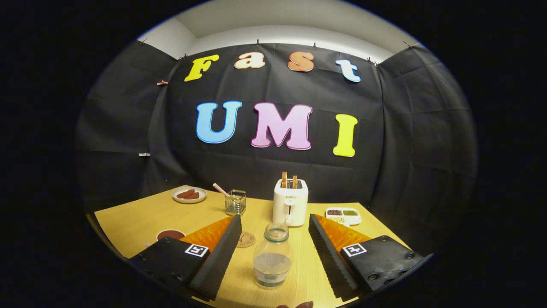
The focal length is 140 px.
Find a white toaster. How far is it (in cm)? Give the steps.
Location: (289, 197)
Opposite edges: (273, 201), (307, 203)
Span in pixels = sqrt((307 - 273)^2 + (203 - 201)^2) = 34 px
Actual span ≈ 10.9 cm
Depth = focal length * actual span / span in pixels = 140 * 10.9 / 34 = 44.9 cm
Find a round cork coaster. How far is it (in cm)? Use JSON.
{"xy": [245, 242], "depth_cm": 30.4}
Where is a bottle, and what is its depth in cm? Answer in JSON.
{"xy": [272, 256], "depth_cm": 15.0}
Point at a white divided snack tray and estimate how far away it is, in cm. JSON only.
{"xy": [352, 219], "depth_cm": 43.6}
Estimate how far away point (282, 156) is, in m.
0.765
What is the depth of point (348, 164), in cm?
74.8
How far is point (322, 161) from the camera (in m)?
0.757
